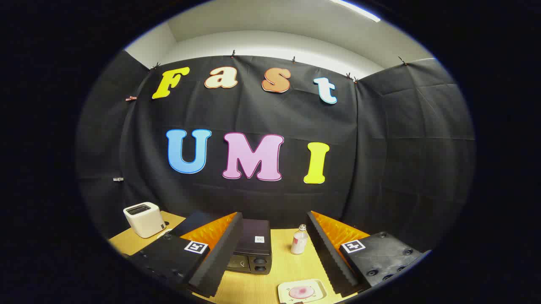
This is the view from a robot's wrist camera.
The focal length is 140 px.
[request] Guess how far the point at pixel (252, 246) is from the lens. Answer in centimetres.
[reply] 31.8 cm
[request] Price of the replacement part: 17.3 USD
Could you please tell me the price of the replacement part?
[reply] The replacement part is priced at 17.3 USD.
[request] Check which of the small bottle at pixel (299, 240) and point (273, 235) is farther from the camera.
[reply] Point (273, 235)
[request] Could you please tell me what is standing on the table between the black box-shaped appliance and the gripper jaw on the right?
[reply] A small bottle
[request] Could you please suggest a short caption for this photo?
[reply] Open gripper facing colorful letters on black fabric
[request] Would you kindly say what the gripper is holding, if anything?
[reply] Nothing; the jaws are empty
